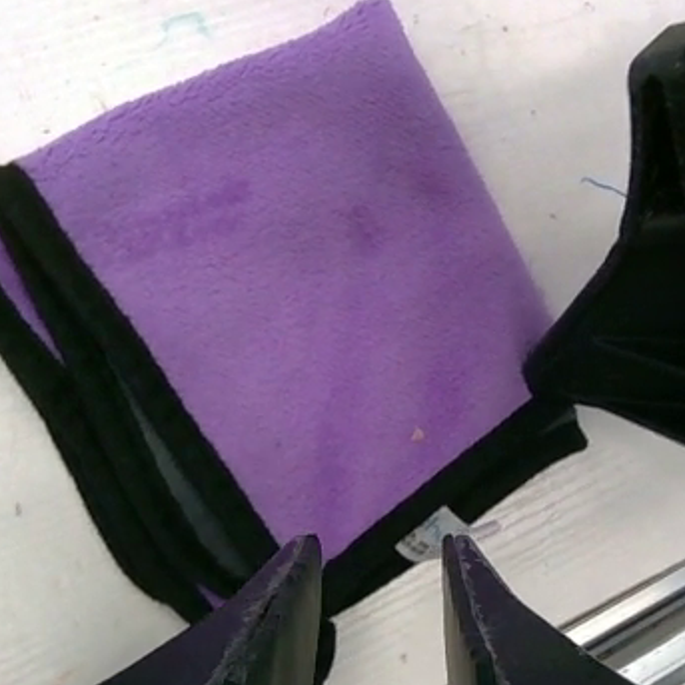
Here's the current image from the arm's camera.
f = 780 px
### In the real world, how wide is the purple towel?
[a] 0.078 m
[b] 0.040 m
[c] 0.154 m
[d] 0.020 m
c

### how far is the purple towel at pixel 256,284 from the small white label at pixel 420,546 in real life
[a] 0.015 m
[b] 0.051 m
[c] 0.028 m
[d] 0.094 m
d

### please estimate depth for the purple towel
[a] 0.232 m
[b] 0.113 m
a

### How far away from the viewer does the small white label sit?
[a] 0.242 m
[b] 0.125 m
a

